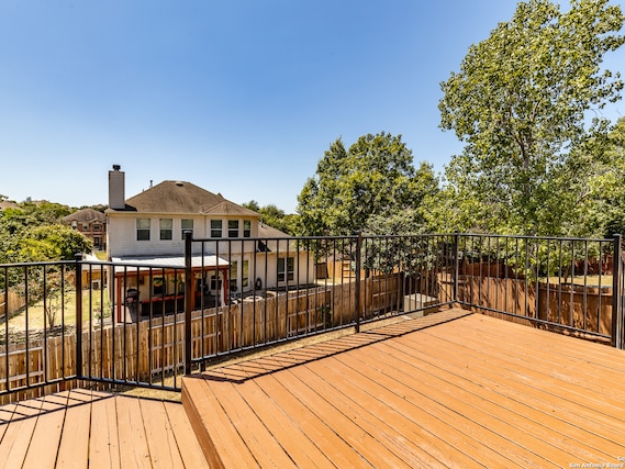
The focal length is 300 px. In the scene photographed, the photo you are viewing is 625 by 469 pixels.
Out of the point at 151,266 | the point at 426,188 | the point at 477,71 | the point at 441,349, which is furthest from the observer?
the point at 426,188

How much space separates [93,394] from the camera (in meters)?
2.18

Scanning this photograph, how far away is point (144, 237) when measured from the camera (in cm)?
1454

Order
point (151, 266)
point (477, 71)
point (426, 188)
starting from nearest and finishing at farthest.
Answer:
point (151, 266) < point (477, 71) < point (426, 188)

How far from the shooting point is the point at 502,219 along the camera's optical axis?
8.00 metres

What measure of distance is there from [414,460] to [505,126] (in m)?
8.84

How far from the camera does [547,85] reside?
7.20m

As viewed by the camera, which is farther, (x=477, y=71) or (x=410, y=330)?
(x=477, y=71)

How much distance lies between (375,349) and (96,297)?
17046mm

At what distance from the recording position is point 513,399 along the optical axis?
6.07 feet

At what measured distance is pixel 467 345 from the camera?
9.08 ft

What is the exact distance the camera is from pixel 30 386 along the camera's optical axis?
215cm

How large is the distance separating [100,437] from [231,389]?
73cm

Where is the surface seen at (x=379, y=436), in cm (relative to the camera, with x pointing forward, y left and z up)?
(150, -33, -101)

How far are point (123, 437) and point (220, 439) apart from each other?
25.8 inches

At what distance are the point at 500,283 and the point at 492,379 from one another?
5608 millimetres

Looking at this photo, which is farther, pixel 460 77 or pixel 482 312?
pixel 460 77

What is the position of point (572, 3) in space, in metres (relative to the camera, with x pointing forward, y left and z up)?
(7.14, -6.17, 5.47)

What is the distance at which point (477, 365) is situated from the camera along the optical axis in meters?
2.35

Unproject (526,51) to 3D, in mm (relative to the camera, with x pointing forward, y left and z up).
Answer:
(7302, -5192, 4446)

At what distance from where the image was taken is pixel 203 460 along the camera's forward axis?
1544 mm

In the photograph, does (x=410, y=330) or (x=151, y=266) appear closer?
(x=151, y=266)

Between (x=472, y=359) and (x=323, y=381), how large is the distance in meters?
1.28
